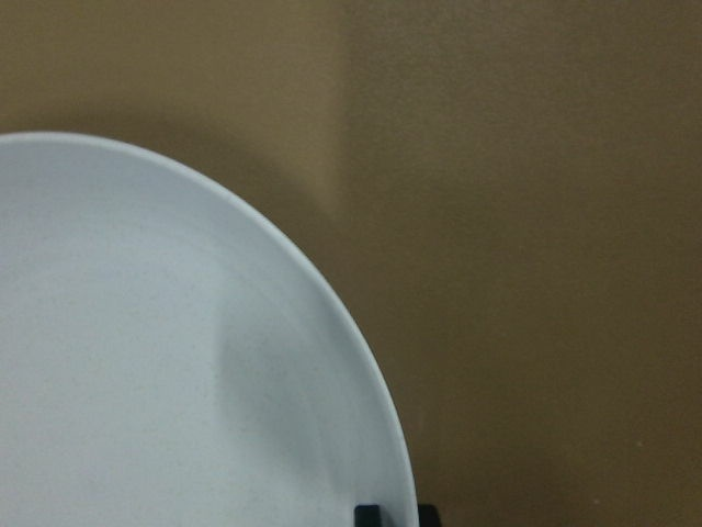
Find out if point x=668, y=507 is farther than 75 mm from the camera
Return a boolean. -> true
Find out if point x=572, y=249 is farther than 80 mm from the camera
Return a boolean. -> true
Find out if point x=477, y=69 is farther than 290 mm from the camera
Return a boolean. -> false
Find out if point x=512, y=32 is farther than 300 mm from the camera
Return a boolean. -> false
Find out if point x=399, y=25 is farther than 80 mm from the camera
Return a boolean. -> true
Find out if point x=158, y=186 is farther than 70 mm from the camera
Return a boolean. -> true
